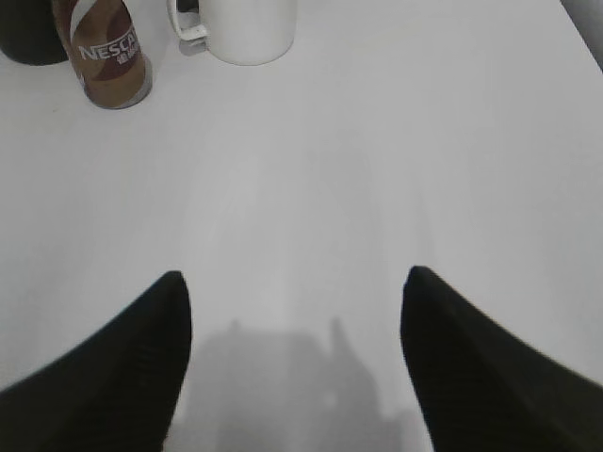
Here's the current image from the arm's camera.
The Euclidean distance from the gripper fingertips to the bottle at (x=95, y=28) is 29 cm.
